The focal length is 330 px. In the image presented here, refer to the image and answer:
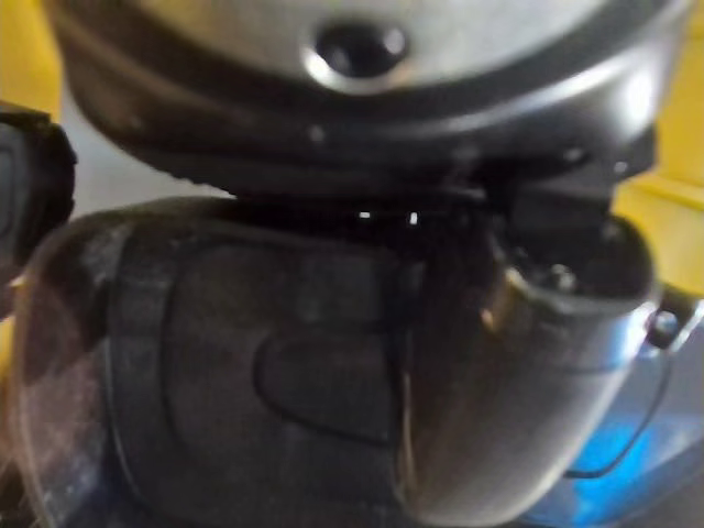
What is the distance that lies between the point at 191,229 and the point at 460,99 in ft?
0.189

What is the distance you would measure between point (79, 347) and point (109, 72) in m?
0.064

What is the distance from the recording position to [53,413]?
74 mm

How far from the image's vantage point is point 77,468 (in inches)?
3.23

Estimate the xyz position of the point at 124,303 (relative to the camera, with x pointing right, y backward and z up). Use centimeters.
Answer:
(-5.8, -7.9, -0.5)

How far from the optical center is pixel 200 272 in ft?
0.248

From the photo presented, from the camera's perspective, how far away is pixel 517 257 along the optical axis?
4.1 centimetres

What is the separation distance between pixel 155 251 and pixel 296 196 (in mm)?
39

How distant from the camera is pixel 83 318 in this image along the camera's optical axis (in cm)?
7.6

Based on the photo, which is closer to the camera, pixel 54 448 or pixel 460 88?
pixel 460 88

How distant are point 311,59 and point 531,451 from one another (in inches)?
2.34

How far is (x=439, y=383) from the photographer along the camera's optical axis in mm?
51

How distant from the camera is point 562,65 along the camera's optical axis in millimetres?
40

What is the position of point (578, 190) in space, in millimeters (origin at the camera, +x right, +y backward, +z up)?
(28, -44, 12)

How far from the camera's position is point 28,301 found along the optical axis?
0.212 ft

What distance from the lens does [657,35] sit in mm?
40

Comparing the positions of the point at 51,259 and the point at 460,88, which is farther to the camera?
the point at 51,259

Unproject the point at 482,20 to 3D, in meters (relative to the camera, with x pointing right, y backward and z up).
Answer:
(0.014, -0.042, 0.033)

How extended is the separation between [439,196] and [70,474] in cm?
10.8

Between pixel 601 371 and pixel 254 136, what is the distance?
55mm

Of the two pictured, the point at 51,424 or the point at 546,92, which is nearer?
the point at 546,92
